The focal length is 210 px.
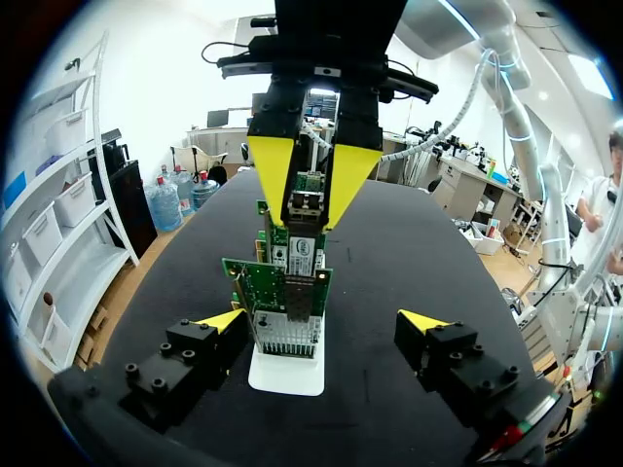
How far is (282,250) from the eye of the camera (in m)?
0.20

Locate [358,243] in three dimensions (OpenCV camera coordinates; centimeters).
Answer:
(7.2, 1.1, 39.0)

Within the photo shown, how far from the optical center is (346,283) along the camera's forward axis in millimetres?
305

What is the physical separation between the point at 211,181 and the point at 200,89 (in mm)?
1836

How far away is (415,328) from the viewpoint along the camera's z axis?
0.08m

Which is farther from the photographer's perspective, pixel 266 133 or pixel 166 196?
pixel 166 196

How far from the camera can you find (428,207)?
0.57 m

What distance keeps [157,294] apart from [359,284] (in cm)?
31.8

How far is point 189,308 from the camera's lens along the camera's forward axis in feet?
0.74

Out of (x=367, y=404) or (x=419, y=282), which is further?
(x=419, y=282)

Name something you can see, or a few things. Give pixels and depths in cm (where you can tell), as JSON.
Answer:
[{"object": "stand", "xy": [288, 376], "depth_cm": 18.0}, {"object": "cards", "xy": [284, 292]}]

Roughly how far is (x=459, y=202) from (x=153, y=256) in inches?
109.28

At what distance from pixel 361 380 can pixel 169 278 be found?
311mm

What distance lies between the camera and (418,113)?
90.76 inches

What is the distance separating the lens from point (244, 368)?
0.18 metres

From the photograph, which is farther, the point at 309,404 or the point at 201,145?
the point at 201,145

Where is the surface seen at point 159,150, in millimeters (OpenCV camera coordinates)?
(-1787, -967, 1574)

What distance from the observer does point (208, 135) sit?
2.51 metres
